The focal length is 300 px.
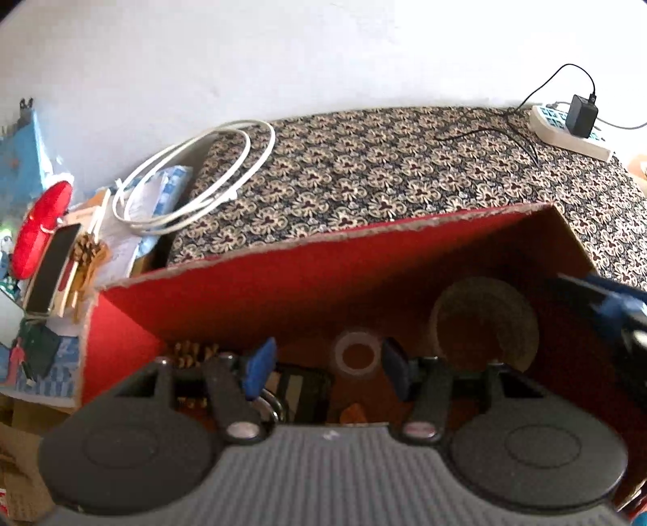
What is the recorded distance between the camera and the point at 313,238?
152 millimetres

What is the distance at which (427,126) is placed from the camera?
43.2cm

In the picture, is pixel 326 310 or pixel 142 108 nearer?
pixel 326 310

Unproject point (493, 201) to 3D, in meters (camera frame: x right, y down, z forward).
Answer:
(0.197, -0.083, 0.330)

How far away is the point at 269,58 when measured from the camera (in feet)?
1.284

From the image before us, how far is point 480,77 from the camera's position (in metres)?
0.416

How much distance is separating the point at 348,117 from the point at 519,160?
286 mm

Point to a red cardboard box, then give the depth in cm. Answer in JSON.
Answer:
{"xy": [307, 279], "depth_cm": 17.4}

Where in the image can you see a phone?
(53, 275)

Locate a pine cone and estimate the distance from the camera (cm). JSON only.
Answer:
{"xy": [192, 351], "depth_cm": 20.3}

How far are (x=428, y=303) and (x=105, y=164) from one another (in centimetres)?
67.4

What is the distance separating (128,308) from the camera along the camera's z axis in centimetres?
16.6

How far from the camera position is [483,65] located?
39.7 centimetres

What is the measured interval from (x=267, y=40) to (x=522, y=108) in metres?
0.490

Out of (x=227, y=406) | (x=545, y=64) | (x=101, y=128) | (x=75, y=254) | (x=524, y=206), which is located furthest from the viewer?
(x=101, y=128)

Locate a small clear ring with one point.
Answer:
(357, 355)

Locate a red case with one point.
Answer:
[41,227]

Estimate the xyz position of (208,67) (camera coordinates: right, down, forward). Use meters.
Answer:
(-0.207, -0.333, 0.385)

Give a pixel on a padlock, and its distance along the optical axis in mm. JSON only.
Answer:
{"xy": [271, 405], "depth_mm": 194}

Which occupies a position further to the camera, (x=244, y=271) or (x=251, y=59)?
(x=251, y=59)

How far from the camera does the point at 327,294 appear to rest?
190 millimetres

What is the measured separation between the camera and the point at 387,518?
0.036 meters

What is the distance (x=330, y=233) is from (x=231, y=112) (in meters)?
0.443
